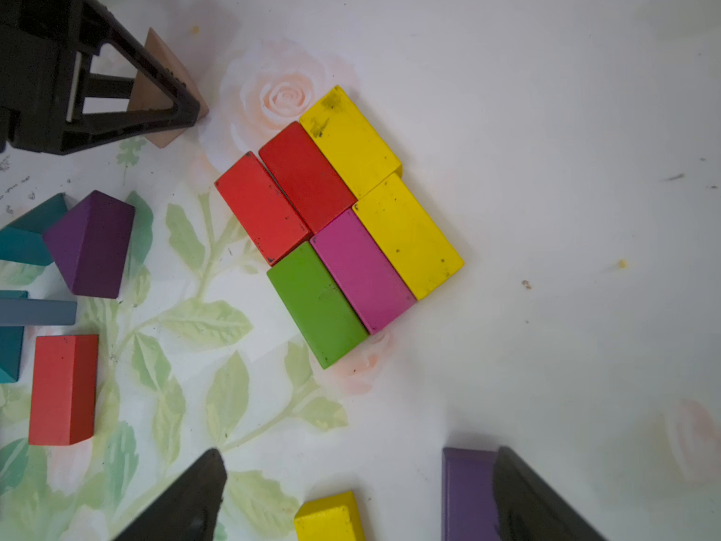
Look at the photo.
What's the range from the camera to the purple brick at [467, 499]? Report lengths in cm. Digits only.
14.6
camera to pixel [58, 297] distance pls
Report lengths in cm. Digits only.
20.9
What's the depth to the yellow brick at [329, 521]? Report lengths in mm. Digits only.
153
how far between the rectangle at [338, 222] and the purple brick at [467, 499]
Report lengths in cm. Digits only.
14.3
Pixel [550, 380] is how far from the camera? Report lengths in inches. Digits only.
6.4
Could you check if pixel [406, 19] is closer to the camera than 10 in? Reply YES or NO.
YES
